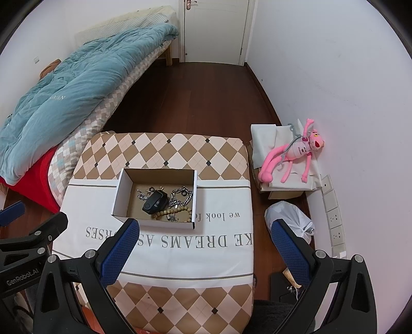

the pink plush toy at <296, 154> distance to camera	73.9 centimetres.
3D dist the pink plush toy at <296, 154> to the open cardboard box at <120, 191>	80.5 centimetres.
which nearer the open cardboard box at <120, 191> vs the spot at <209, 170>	The open cardboard box at <120, 191>.
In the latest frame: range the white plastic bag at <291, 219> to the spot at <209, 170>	52.8 centimetres.
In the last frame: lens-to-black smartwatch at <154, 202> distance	32.8 centimetres.
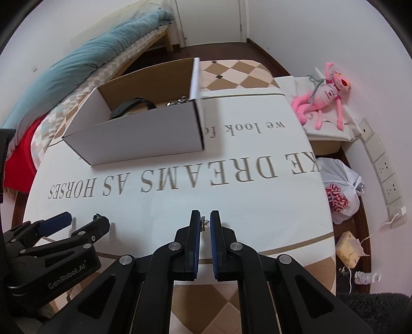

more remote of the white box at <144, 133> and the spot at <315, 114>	The spot at <315, 114>.
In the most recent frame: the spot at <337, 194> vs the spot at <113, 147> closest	The spot at <113, 147>.
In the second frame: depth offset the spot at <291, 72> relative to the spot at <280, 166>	72.8 centimetres.
